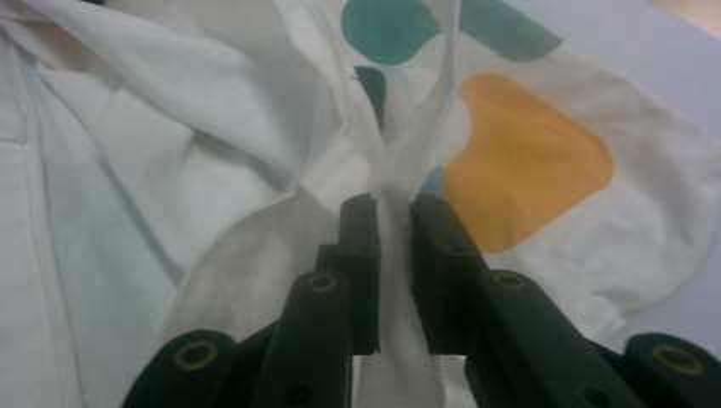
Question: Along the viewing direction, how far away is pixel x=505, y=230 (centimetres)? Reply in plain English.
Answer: The distance between the lens and pixel x=505, y=230 is 19.2 cm.

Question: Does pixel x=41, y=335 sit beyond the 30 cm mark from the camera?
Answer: No

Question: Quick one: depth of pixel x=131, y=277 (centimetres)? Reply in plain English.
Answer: From where the picture was taken, pixel x=131, y=277 is about 19.0 cm away.

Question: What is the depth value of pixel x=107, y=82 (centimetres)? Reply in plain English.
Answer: Pixel x=107, y=82 is at a depth of 21.9 cm.

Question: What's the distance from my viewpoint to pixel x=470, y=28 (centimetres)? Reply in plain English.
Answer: Along the camera's viewing axis, pixel x=470, y=28 is 22.7 cm out.

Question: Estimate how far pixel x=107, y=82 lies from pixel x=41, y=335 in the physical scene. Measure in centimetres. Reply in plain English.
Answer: The distance separating pixel x=41, y=335 and pixel x=107, y=82 is roughly 14.3 cm.

